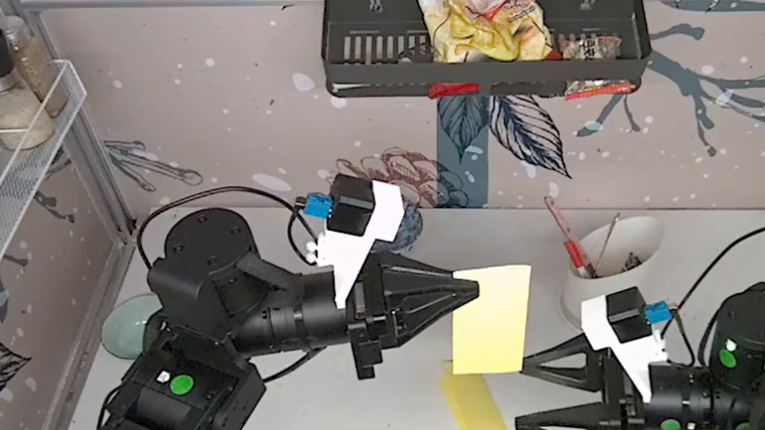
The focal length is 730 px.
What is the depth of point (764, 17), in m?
1.042
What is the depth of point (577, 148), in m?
1.206
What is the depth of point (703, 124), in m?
1.185
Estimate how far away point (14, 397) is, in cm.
98.1
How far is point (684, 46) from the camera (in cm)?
106.7
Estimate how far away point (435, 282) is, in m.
0.553
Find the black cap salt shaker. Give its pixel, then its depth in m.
(19, 124), 0.847 m
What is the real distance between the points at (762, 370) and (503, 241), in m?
0.674
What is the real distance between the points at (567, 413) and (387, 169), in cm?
72.7
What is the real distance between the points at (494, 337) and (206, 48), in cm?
71.5
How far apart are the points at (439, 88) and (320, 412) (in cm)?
46.0
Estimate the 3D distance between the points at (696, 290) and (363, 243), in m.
0.259
